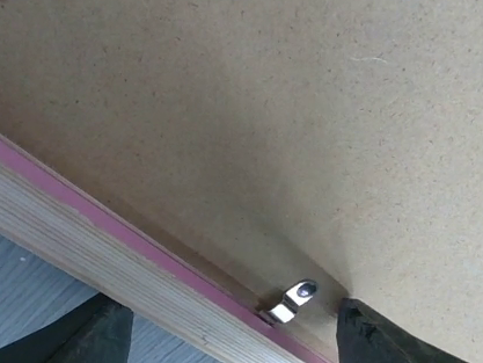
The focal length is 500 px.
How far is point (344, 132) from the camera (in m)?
0.124
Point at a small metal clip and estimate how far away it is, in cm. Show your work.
Pixel: (278, 314)
Endpoints: (268, 321), (316, 283)
Apparent size = √((316 − 268)² + (321 − 283)²) = 61 px
Actual size ≈ 1.9 cm
Distance from the camera = focal length × actual size / apparent size = 500 × 1.9 / 61 = 15.6 cm
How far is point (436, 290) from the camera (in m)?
0.162
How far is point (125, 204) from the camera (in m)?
0.128
